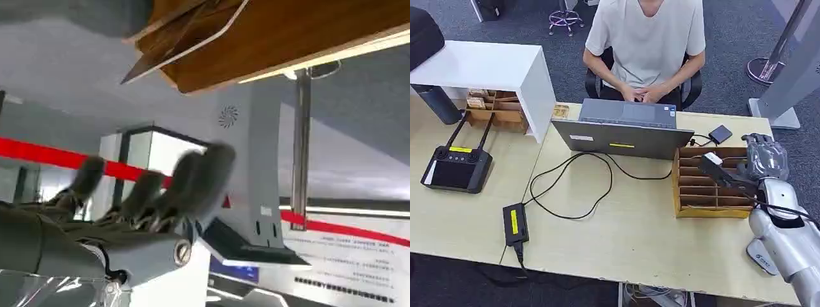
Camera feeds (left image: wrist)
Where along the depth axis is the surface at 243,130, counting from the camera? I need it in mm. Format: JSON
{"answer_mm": 1343}
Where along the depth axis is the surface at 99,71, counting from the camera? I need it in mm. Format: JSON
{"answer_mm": 2300}
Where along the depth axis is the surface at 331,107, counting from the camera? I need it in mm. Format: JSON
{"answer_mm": 2620}
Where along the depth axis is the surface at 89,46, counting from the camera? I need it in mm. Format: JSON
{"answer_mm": 1975}
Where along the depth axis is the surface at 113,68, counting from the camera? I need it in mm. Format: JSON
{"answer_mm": 2248}
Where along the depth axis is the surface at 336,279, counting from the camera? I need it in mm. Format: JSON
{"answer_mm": 7176}
